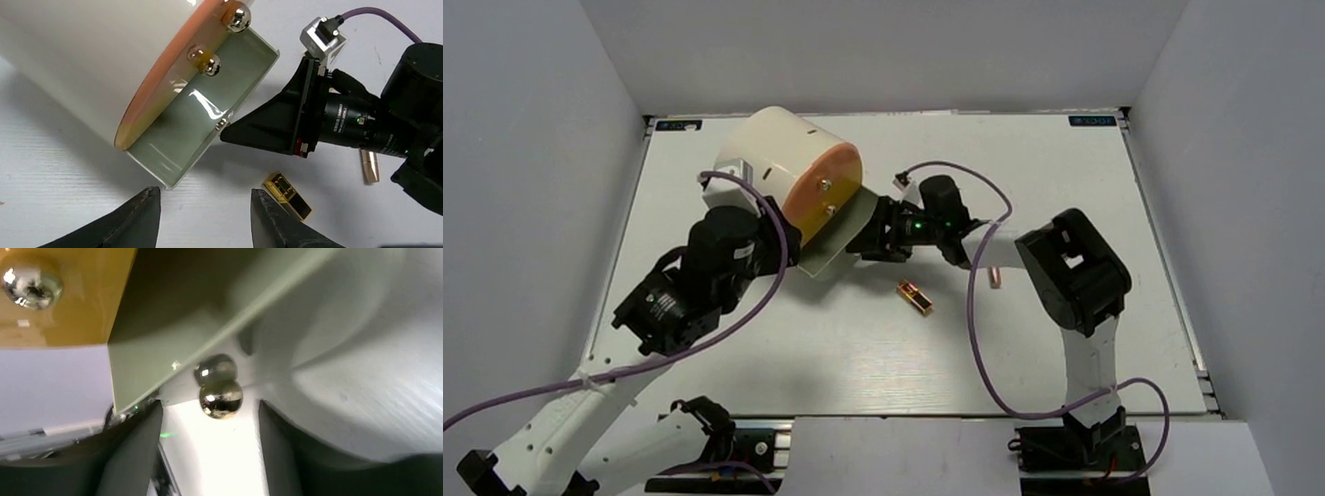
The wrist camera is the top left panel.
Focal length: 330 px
The short gold-and-black lipstick seen at [289, 197] within 700 mm of the fingers' ends? Yes
The slim rose-gold tube seen at [370, 166] within 580 mm of the fingers' ends? Yes
The big cream cylinder seen at [80, 31] within 260 mm of the fingers' ends? Yes
The pulled-out pale green drawer seen at [197, 114] within 130 mm of the fingers' ends? No
